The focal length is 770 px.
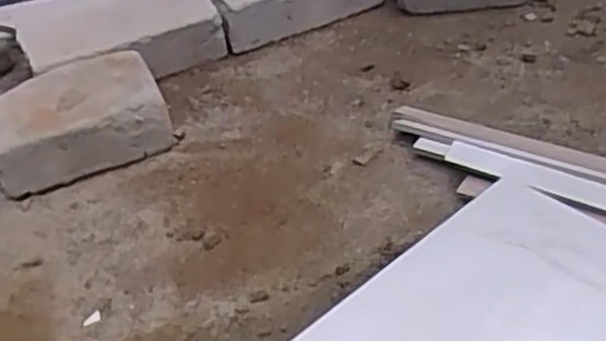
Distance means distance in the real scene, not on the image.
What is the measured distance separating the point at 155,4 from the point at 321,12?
25.2cm

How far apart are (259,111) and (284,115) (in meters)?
0.038

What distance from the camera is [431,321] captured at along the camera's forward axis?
641mm

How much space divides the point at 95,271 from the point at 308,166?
0.267m

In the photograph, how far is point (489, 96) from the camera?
1.002 meters

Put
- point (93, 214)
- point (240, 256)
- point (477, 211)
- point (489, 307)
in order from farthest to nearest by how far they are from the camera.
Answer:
1. point (93, 214)
2. point (240, 256)
3. point (477, 211)
4. point (489, 307)

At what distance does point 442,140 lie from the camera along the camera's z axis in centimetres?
88.1

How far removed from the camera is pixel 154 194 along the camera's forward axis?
0.932 m

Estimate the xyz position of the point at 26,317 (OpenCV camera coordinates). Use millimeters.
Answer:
(-276, 147, 792)

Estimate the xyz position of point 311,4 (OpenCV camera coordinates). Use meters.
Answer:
(0.014, -0.251, 1.159)

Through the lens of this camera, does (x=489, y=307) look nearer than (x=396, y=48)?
Yes

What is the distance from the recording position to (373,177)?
893mm

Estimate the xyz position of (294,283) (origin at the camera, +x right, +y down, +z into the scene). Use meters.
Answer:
(-0.008, 0.114, 0.771)

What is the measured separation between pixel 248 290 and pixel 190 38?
18.36 inches

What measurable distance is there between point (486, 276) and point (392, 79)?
1.503 feet

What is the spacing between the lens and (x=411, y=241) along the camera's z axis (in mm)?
757

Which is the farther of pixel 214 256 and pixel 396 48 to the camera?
pixel 396 48

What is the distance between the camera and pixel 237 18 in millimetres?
1125

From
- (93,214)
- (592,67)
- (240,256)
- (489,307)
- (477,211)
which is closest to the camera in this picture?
(489,307)

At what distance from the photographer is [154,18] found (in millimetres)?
1162

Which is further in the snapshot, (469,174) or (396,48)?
(396,48)

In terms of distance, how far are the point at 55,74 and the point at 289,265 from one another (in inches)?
17.42

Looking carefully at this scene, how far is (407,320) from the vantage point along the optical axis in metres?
0.650
